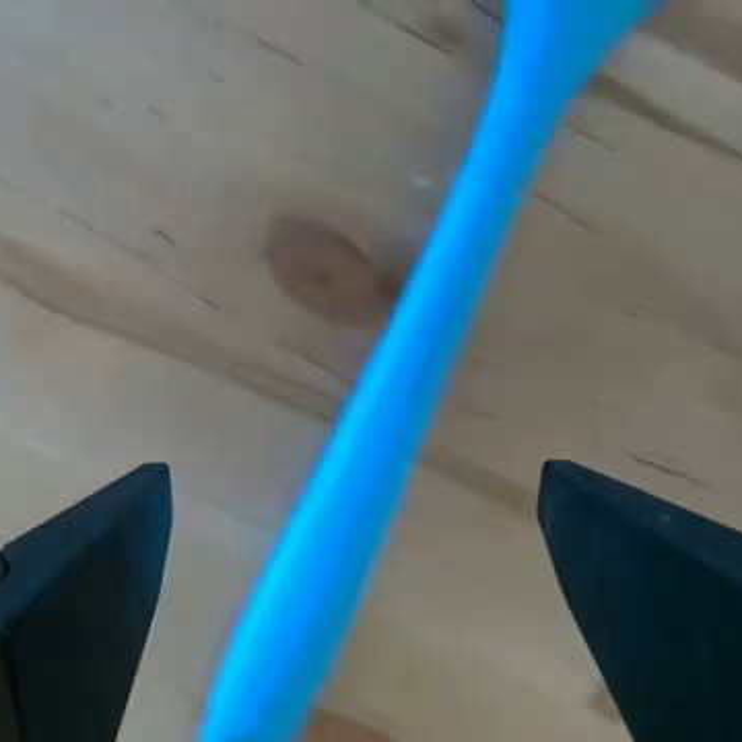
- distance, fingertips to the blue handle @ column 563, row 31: 8.8 centimeters
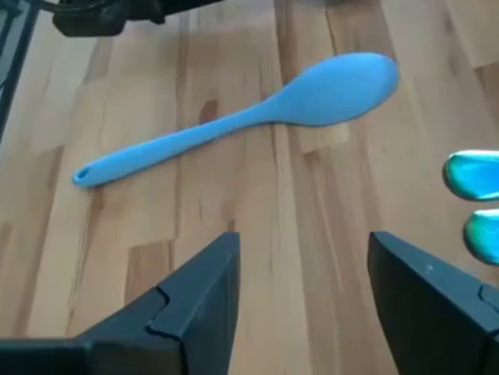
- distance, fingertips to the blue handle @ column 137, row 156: 26.6 centimeters
